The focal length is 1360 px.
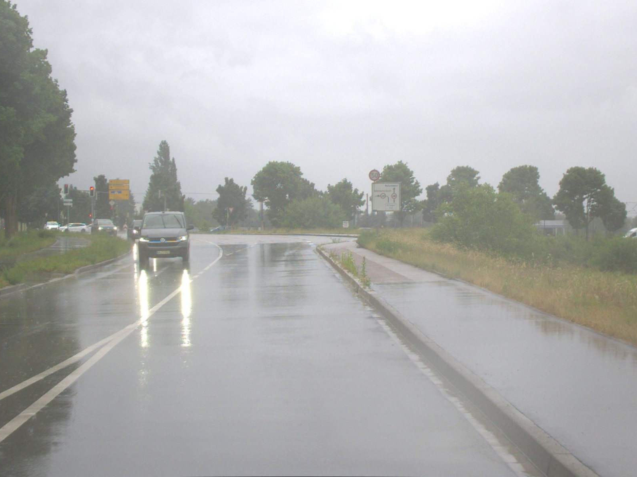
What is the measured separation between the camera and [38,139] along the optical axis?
6171 centimetres

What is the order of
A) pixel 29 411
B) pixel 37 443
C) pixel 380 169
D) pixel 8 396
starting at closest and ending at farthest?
1. pixel 37 443
2. pixel 29 411
3. pixel 8 396
4. pixel 380 169

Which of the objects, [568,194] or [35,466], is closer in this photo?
[35,466]

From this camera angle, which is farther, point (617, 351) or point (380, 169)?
point (380, 169)

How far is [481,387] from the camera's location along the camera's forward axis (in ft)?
37.4

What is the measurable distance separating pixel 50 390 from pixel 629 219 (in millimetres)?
5799

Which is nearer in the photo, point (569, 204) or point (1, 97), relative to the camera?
point (569, 204)

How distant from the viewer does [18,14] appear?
1953 inches

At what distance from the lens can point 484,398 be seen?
10982 millimetres

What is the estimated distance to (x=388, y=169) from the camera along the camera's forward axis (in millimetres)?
71522

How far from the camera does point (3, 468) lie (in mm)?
8183

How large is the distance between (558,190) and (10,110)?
126 feet

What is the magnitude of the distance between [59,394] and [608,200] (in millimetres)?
5613

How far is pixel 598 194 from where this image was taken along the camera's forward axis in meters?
13.5

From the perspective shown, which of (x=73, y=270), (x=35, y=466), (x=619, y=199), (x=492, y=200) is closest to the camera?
(x=35, y=466)

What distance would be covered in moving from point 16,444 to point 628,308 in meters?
8.83

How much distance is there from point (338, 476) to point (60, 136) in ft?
211

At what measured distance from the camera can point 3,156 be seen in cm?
6389

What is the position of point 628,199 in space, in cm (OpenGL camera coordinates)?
(303, 38, -1339)

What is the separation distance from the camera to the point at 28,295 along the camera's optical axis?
104 feet

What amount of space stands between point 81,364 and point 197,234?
37.7m

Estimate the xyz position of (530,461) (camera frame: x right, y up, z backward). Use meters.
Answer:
(1.31, -1.38, -8.50)

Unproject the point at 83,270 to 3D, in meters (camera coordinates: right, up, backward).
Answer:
(-7.17, -0.96, -41.41)
